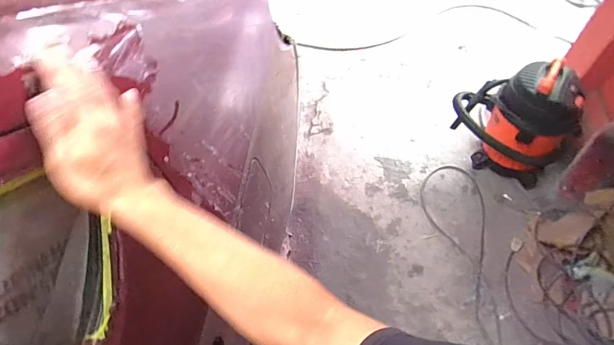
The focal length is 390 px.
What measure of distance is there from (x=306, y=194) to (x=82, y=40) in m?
1.334

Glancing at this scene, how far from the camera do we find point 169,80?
58.7 centimetres

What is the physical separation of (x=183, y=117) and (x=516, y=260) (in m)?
1.280

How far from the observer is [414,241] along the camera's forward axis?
5.048 feet

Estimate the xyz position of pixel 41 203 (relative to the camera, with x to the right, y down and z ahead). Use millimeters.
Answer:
(-276, 32, 402)

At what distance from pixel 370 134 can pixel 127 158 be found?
154.3 cm

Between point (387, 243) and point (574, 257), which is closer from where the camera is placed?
point (574, 257)

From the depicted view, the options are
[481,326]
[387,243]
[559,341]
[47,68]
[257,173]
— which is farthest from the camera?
[387,243]

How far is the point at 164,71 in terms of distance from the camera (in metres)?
0.579

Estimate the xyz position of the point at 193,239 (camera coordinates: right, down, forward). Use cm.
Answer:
(-11.3, 6.7, 38.6)

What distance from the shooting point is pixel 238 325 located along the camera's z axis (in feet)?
1.267

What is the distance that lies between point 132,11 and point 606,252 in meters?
1.343

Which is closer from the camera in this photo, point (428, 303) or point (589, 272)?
point (589, 272)

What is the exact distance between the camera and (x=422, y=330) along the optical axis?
133.4 cm

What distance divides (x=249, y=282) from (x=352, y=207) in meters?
1.331

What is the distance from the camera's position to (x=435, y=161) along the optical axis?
1762 mm

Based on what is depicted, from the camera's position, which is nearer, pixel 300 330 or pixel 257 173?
pixel 300 330

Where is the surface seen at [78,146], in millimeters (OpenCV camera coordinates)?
(-227, -26, 387)

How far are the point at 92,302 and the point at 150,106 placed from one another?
26.2 centimetres

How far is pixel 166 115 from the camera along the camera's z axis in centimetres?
56.7

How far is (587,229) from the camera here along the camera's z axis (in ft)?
3.892

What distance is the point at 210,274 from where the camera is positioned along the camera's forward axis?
384 millimetres

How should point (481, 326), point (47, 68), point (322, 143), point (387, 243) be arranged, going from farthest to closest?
point (322, 143) > point (387, 243) > point (481, 326) > point (47, 68)
